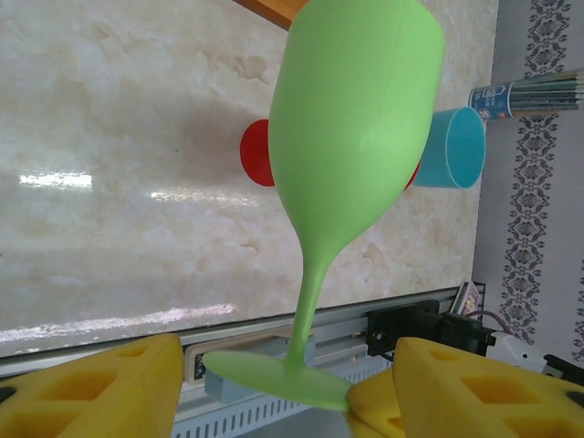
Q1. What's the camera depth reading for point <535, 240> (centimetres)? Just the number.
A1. 73.5

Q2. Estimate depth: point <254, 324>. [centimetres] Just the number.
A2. 41.3

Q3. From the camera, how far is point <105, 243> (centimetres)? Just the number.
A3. 30.7

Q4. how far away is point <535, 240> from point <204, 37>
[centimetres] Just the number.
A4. 74.2

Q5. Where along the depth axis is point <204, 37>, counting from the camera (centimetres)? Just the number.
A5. 34.9

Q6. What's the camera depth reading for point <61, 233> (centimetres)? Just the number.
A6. 28.6

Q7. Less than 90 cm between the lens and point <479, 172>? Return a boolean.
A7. True

